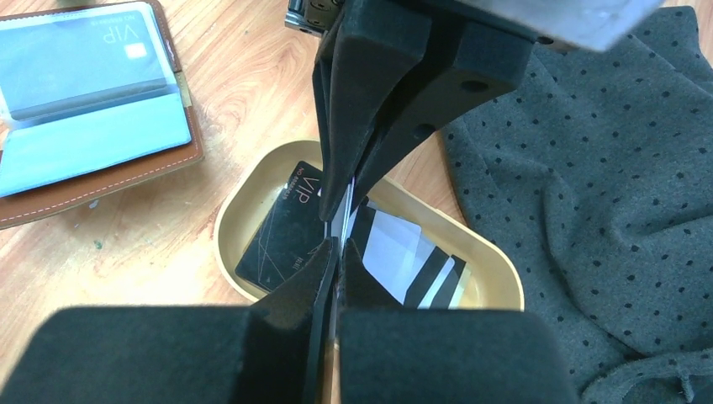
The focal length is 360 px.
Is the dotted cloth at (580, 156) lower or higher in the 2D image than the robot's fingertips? In the 2D image, the dotted cloth at (580, 156) appears higher than the robot's fingertips.
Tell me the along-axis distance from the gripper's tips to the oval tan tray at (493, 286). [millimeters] About 35 millimeters.
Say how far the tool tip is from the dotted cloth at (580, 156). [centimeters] The fingertips are 23.2 centimeters from the dotted cloth at (580, 156).
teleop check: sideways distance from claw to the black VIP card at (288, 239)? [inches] Roughly 1.4 inches to the left.
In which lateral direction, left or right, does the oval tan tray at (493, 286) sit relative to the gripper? Hmm, right.
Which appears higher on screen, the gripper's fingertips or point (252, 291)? In the shot, the gripper's fingertips appear higher than point (252, 291).
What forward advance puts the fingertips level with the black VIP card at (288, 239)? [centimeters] About 5.0 centimeters along the axis.
